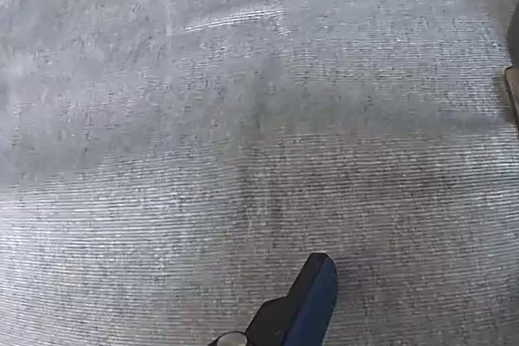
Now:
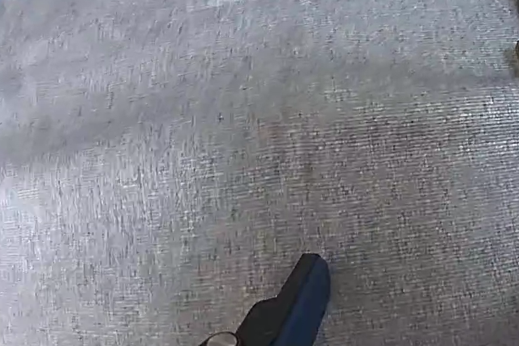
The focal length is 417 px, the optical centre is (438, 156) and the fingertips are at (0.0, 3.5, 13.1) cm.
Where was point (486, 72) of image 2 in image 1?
[468, 115]
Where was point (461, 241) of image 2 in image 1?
[430, 297]
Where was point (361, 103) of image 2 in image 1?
[331, 149]
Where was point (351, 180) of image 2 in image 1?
[319, 228]
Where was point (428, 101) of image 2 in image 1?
[402, 148]
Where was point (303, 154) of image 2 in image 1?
[271, 199]
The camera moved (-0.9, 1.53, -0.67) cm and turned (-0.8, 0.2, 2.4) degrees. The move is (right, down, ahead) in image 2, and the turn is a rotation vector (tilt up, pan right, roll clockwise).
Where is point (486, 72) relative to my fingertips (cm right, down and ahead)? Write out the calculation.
Match in image 1: (468, 115)
Lens distortion: small
Without the rotation = (468, 115) rotated by (0.8, -0.2, -2.4) degrees = (465, 108)
Disparity in y = 108 − 72 = 36 px
Pixels from centre = 108 − 156 = -48 px
Depth = (focal length × move down − pixels from centre × move ahead) ÷ disparity = (417 × 1.53 − (-48) × (-0.67)) ÷ 36 = (638.01 − 32.16) ÷ 36 = 605.85 ÷ 36 = 16.8 cm
Right of the camera = (x − centre x) × depth ÷ focal length = (486 − 438) × 16.8 ÷ 417 = 1.9 cm
Down from the camera = (y − centre y) × depth ÷ focal length = (72 − 156) × 16.8 ÷ 417 = -3.4 cm
Offset = (right, down, depth) − fingertips = (1.9, -3.4, 16.8) − (0.0, 3.5, 13.1) = (1.9, -6.9, 3.7) cm
Is that point where the fingertips would close? no
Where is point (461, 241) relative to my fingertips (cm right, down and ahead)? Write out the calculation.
Match in image 1: (430, 297)
Lens distortion: too large to triangulate
Estimated depth ≈ 13.2 cm
Right of the camera = (x − centre x) × depth ÷ focal length = (461 − 438) × 13.2 ÷ 417 = 0.7 cm
Down from the camera = (y − centre y) × depth ÷ focal length = (241 − 156) × 13.2 ÷ 417 = 2.7 cm
Offset = (right, down, depth) − fingertips = (0.7, 2.7, 13.2) − (0.0, 3.5, 13.1) = (0.7, -0.8, 0.1) cm
Is that point where the fingertips would close? yes
